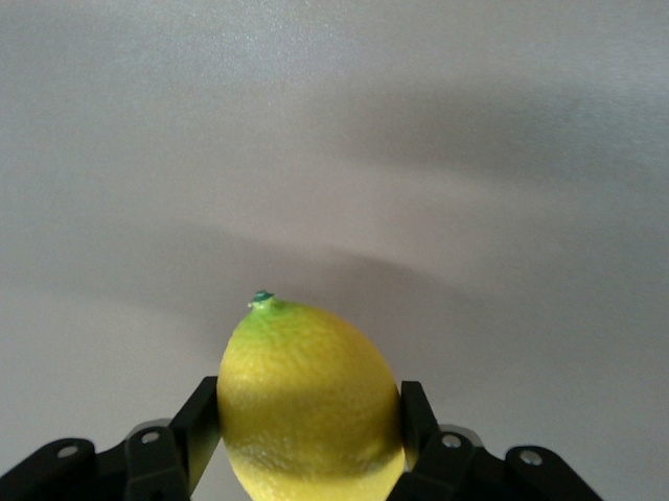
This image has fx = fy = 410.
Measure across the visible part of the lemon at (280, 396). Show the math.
Real span: about 5.9 cm
Edges: (217, 396), (398, 396)
Apparent span = 398 - 217 = 181 px
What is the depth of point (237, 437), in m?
0.122
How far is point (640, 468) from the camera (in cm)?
23.9
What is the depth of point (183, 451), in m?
0.118
